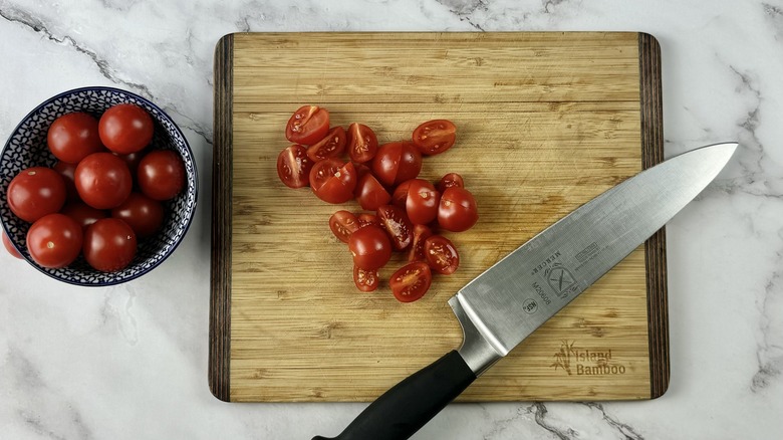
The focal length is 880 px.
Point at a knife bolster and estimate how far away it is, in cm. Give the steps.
Location: (474, 343)
Edge pixels: (452, 297), (486, 370)
Apparent size = √((486 − 452)² + (370 − 297)²) = 81 px
Physical size ≈ 5.1 cm
Depth = focal length × physical size ÷ apparent size = 880 × 5.1 ÷ 81 = 55.4 cm
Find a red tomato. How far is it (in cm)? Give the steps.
Location: (36, 193)
Edge pixels: (8, 206), (63, 181)
Apparent size = √((63 − 8)² + (206 − 181)²) = 60 px
Physical size ≈ 3.6 cm
Depth = focal length × physical size ÷ apparent size = 880 × 3.6 ÷ 60 = 52.8 cm
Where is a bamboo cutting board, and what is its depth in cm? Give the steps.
Location: (510, 173)
Edge pixels: (213, 245), (659, 161)
Apparent size = √((659 − 213)² + (245 − 161)²) = 454 px
Physical size ≈ 30.0 cm
Depth = focal length × physical size ÷ apparent size = 880 × 30.0 ÷ 454 = 58.1 cm
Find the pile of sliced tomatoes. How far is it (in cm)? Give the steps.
Location: (381, 196)
Edge pixels: (293, 114), (458, 266)
Apparent size = √((458 − 293)² + (266 − 114)²) = 224 px
Physical size ≈ 14.5 cm
Depth = focal length × physical size ÷ apparent size = 880 × 14.5 ÷ 224 = 57.0 cm
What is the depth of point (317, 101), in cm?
58.3
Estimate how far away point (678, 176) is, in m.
0.57
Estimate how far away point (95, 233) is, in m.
0.52
